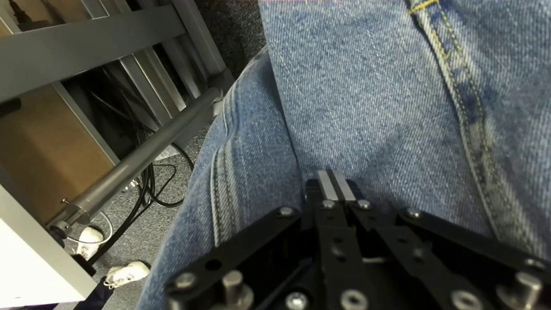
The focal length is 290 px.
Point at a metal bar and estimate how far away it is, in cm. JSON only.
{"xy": [46, 54], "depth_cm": 47.2}
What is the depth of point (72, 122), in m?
0.619
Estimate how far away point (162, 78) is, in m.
0.904
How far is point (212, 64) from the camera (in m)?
0.906
